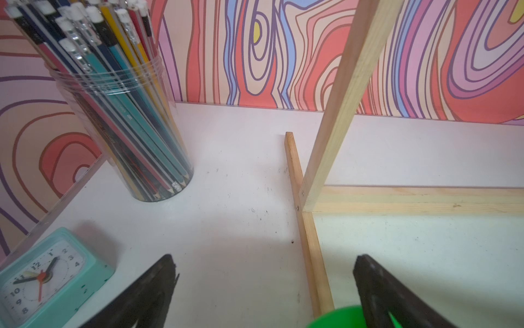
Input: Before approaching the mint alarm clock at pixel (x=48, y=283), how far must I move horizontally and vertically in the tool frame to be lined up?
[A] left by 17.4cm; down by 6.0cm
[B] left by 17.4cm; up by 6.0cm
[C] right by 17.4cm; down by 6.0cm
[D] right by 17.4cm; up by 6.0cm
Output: A
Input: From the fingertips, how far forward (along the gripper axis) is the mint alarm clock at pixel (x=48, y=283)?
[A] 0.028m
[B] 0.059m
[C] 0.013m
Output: A
